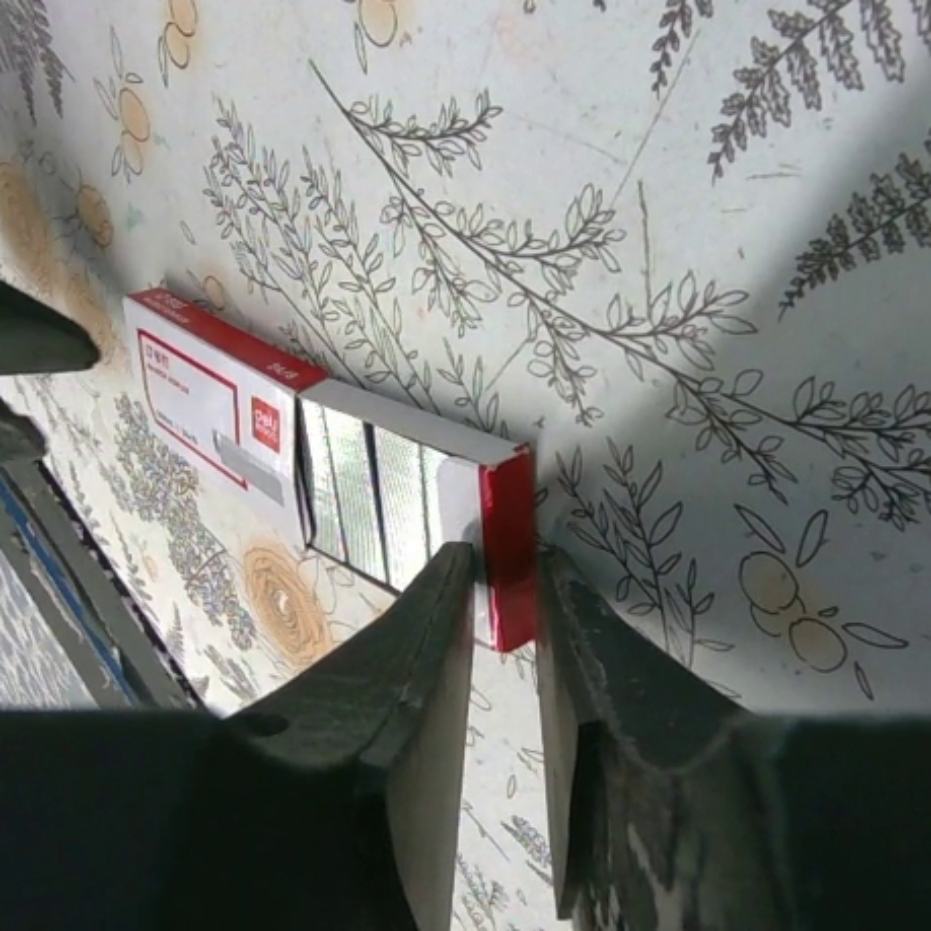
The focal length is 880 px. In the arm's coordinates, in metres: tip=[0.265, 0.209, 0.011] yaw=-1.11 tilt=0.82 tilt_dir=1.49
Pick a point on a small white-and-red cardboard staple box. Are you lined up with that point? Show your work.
Small white-and-red cardboard staple box: at (366, 475)
Spot straight below the gripper: (506, 560)
Error right in the image ≈ -0.031 m
Error up in the image ≈ 0.007 m
Image right, in the arm's axes = (cos(yaw), sin(yaw)) = (cos(-1.11), sin(-1.11)) = (0.445, -0.896)
Image up, in the arm's axes = (-sin(yaw), cos(yaw)) = (0.896, 0.445)
Move = error right × image right + error up × image up = -0.031 × (0.445, -0.896) + 0.007 × (0.896, 0.445) = (-0.008, 0.031) m
New position = tip + move = (0.265, 0.209) + (-0.008, 0.031) = (0.257, 0.240) m
Distance to move = √((-0.008)² + 0.031²) = 0.032 m
Lined up (within 0.02 m)? 0.032 ≥ 0.02, so no
